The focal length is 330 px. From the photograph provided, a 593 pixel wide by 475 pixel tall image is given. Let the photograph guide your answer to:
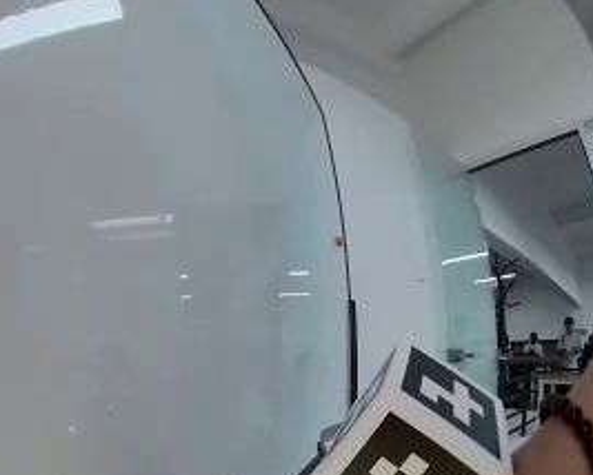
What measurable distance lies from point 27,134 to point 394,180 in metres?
2.10

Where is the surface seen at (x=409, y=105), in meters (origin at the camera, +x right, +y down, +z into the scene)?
(0.823, -0.937, 2.639)

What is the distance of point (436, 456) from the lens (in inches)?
4.67

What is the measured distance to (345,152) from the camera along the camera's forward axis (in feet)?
6.12

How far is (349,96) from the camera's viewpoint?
2104mm

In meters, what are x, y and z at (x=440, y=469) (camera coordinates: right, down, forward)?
(0.063, 0.080, 0.117)

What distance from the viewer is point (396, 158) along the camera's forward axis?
7.236ft

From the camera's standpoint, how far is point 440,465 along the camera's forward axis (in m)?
0.12

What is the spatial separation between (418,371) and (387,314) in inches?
66.01

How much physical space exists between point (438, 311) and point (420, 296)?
0.21 metres

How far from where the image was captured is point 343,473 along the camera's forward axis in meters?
0.12

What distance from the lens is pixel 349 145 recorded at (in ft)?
6.29

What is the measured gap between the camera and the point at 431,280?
2.13 metres

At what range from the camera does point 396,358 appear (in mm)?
161

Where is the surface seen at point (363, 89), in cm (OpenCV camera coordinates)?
(43.3, -88.9, 224.9)
